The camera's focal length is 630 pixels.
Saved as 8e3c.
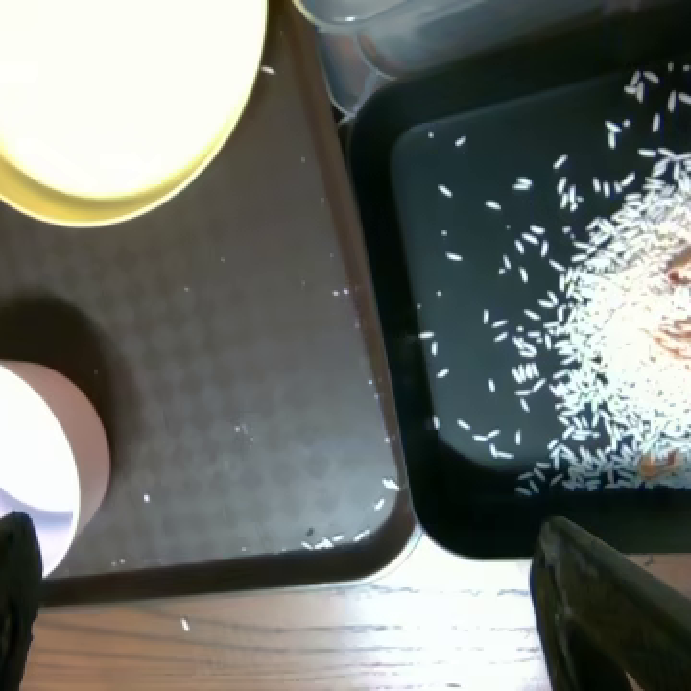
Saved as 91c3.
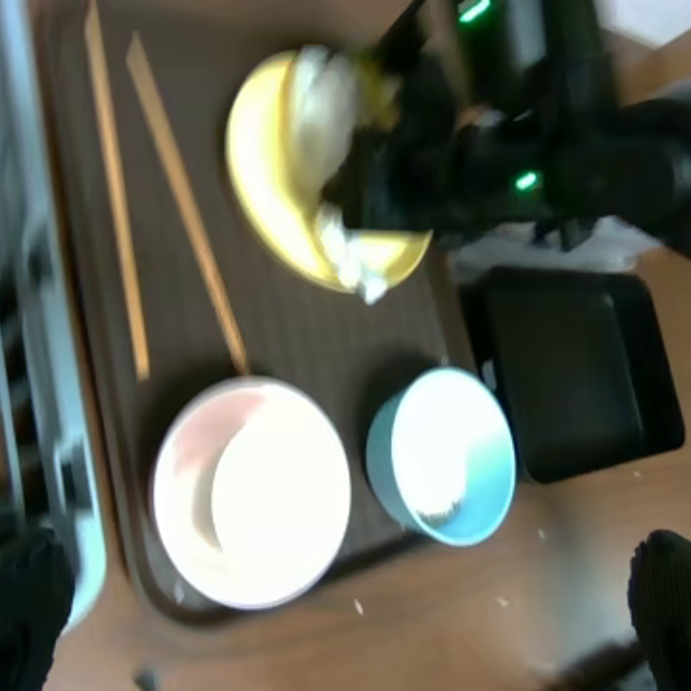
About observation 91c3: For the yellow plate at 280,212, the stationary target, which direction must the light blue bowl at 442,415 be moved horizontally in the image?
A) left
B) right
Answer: A
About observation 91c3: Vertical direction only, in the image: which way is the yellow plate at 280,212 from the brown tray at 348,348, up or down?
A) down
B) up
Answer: B
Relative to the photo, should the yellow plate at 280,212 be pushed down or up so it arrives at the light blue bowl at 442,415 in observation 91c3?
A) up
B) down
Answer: B
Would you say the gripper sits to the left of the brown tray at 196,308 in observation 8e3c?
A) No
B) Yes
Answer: A
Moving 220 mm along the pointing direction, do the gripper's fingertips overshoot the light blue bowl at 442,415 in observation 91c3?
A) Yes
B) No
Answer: B
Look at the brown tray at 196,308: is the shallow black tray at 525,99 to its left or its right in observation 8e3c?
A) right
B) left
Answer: A
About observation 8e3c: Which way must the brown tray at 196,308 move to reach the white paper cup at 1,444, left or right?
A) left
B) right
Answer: A
